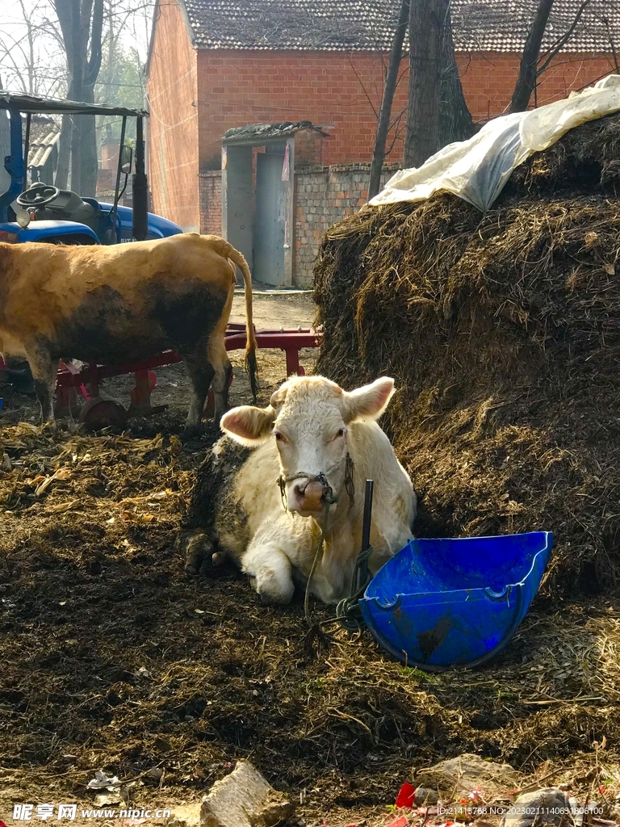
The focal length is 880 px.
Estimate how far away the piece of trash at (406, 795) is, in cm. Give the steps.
Edge pixels: (405, 782), (405, 807)
True size ≈ 8.0 cm
Size in the image = 807 - 782 = 25 px
Distance = focal length * true size / size in the image = 880 * 8.0 / 25 = 281.6 cm
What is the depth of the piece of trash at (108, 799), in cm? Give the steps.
Edge pixels: (92, 802), (123, 800)
True size ≈ 10.0 cm
Size in the image = sqrt((123 - 92)^2 + (802 - 800)^2) = 31 px
Distance = focal length * true size / size in the image = 880 * 10.0 / 31 = 283.9 cm
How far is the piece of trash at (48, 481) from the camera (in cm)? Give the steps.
Edge pixels: (35, 492), (70, 470)
True size ≈ 30.0 cm
Size in the image = sqrt((70 - 35)^2 + (492 - 470)^2) = 41 px
Distance = focal length * true size / size in the image = 880 * 30.0 / 41 = 643.9 cm
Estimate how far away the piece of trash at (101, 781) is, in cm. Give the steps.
Edge pixels: (88, 782), (120, 783)
True size ≈ 10.6 cm
Size in the image = sqrt((120 - 88)^2 + (783 - 782)^2) = 32 px
Distance = focal length * true size / size in the image = 880 * 10.6 / 32 = 291.5 cm
